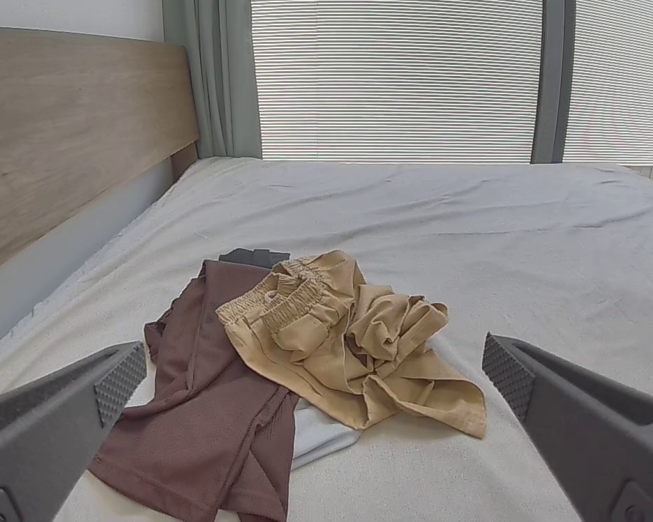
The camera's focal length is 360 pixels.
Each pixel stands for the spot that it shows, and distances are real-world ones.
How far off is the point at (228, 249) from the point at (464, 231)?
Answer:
1.8 ft
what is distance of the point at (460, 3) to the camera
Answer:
4.1 ft
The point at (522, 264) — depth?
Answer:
2.4 ft
